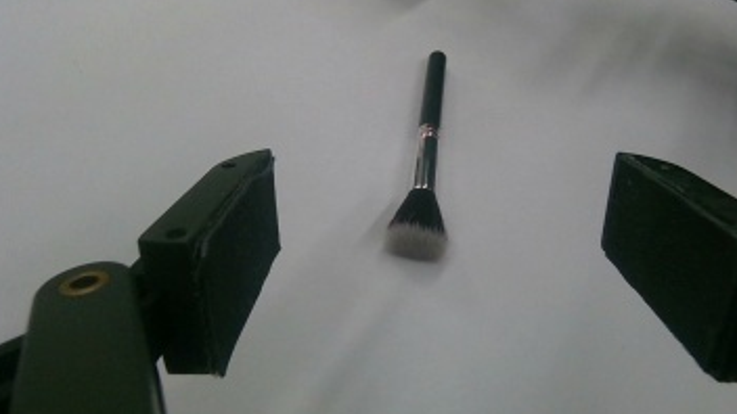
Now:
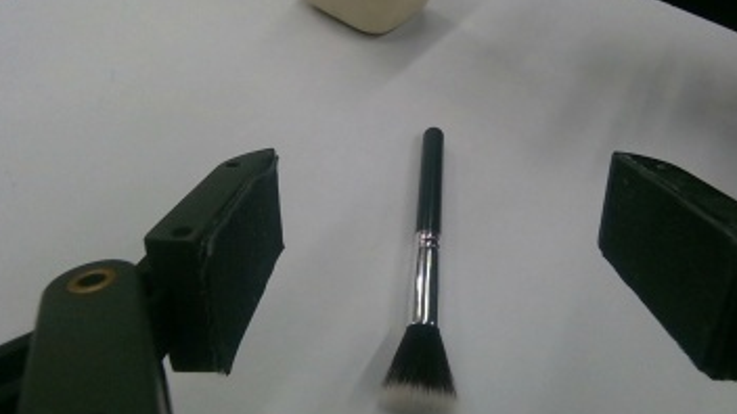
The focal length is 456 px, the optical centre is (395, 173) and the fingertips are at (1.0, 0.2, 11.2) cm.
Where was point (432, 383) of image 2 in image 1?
[427, 223]
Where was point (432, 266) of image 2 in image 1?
[431, 150]
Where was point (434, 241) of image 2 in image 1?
[435, 133]
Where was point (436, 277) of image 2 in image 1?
[435, 158]
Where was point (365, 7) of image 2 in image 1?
out of view
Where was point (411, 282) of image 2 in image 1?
[413, 163]
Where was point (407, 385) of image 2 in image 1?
[406, 224]
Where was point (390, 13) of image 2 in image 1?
out of view
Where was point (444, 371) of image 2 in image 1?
[439, 219]
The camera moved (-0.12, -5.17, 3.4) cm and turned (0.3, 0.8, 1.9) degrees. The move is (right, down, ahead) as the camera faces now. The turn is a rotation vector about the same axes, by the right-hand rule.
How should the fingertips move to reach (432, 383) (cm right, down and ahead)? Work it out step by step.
Match in image 1: (427, 223)
Lens distortion: small
Without the rotation = (427, 223) rotated by (-0.3, -0.8, -1.9) degrees = (422, 224)
Shift in y = 224 - 383 = -159 px
Pixels from centre = 224 - 173 = 51 px
Depth = (focal length * move down - pixels from centre * move ahead) / shift = (456 * (-5.17) - 51 * 3.4) / (-159) = (-2357.52 - 173.4) / (-159) = -2530.92 / (-159) = 15.9 cm
Right of the camera = (x - centre x) * depth / focal length = (432 - 395) * 15.9 / 456 = 1.3 cm
Down from the camera = (y - centre y) * depth / focal length = (383 - 173) * 15.9 / 456 = 7.3 cm
Offset = (right, down, depth) - fingertips = (1.3, 7.3, 15.9) - (1.0, 0.2, 11.2) = (0.3, 7.1, 4.7) cm
Would the fingertips close on that exact spot? no
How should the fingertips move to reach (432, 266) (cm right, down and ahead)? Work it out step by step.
Match in image 1: (431, 150)
Lens distortion: small
Without the rotation = (431, 150) rotated by (-0.3, -0.8, -1.9) degrees = (424, 151)
Shift in y = 151 - 266 = -115 px
Pixels from centre = 151 - 173 = -22 px
Depth = (focal length * move down - pixels from centre * move ahead) / shift = (456 * (-5.17) - (-22) * 3.4) / (-115) = (-2357.52 - (-74.8)) / (-115) = -2282.72 / (-115) = 19.8 cm
Right of the camera = (x - centre x) * depth / focal length = (432 - 395) * 19.8 / 456 = 1.6 cm
Down from the camera = (y - centre y) * depth / focal length = (266 - 173) * 19.8 / 456 = 4.0 cm
Offset = (right, down, depth) - fingertips = (1.6, 4.0, 19.8) - (1.0, 0.2, 11.2) = (0.6, 3.8, 8.6) cm
Would the fingertips close on that exact spot? no
